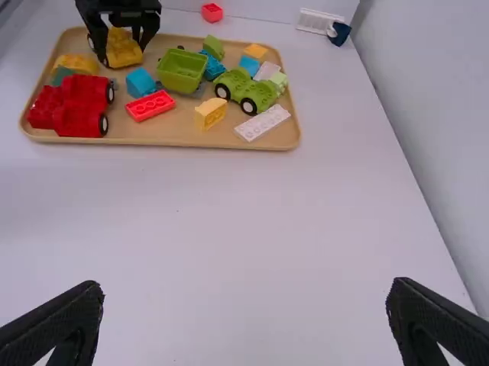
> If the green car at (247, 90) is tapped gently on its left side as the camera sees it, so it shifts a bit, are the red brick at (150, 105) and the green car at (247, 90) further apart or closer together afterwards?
further apart
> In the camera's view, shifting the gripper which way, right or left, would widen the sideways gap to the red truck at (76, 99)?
right
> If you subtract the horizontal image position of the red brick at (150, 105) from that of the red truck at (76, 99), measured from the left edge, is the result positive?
no
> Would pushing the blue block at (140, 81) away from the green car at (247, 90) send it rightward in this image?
no
